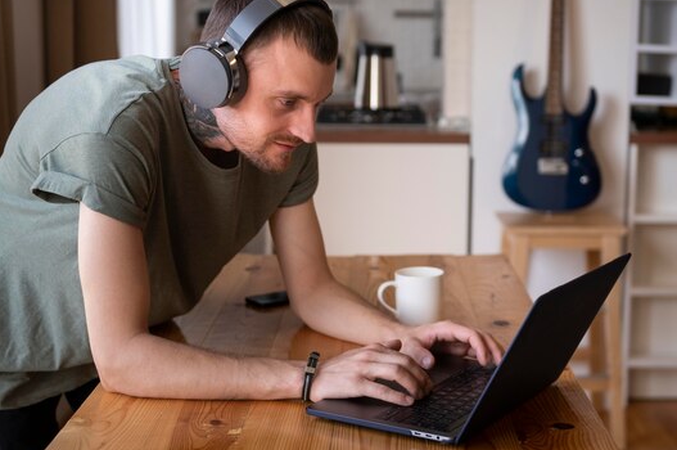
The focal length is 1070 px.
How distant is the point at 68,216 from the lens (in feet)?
5.06

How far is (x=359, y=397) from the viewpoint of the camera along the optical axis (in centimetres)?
137

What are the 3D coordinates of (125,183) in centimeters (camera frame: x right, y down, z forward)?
(-28, -5, 140)

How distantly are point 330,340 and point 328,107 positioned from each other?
8.90ft

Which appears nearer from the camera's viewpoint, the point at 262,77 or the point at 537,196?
the point at 262,77

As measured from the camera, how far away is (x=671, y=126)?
3919 mm

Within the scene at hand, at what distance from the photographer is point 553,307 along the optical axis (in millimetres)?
1236

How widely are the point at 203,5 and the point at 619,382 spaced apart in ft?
10.9

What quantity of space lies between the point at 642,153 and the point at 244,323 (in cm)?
241

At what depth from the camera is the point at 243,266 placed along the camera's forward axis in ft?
7.15

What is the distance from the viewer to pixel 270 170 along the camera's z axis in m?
1.56

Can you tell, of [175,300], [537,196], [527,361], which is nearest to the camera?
[527,361]

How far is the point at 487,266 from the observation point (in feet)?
7.02

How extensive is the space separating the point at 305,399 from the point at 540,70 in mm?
2610

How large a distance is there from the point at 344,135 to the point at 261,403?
2.45m

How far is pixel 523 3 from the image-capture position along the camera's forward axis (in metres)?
3.72

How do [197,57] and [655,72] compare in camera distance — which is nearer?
[197,57]

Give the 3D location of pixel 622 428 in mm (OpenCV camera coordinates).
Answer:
(926, 664, 3503)

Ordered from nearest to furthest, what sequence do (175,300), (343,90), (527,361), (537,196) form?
1. (527,361)
2. (175,300)
3. (537,196)
4. (343,90)

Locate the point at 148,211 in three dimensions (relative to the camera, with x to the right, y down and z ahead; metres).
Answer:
(-0.27, -0.02, 1.50)

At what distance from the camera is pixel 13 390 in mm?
1686

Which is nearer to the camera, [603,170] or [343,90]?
[603,170]

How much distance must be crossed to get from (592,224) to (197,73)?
2.36m
